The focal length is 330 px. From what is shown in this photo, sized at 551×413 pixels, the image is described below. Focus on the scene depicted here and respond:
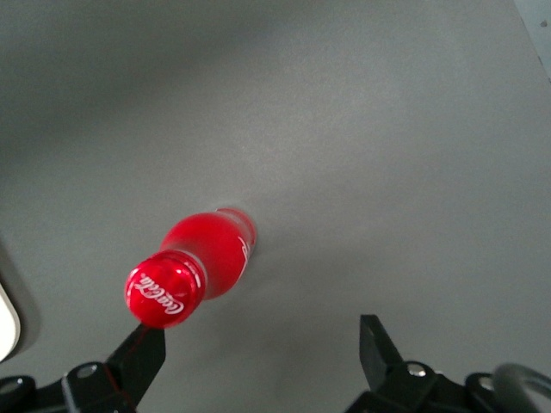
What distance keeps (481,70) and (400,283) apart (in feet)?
0.685

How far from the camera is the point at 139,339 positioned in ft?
0.395

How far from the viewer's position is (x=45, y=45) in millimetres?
298

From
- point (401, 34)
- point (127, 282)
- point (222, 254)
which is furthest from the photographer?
point (401, 34)

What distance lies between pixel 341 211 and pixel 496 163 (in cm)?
15.0

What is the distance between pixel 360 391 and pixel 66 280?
0.292m

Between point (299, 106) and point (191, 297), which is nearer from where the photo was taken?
point (191, 297)

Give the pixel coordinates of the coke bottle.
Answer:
(205,256)

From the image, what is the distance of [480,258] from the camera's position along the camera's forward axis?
0.306 meters

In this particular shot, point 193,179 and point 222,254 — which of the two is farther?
point 193,179

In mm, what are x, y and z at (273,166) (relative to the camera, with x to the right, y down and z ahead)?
(-6, -37, 302)

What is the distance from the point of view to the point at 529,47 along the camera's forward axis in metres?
0.299

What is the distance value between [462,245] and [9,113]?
1.420 feet

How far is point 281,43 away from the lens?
29.8cm

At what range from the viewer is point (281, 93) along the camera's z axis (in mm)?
300

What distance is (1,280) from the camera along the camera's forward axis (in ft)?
0.996

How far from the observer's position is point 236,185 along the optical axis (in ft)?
0.993

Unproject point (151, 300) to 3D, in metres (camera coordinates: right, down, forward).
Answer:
(-0.046, 0.034, 0.118)
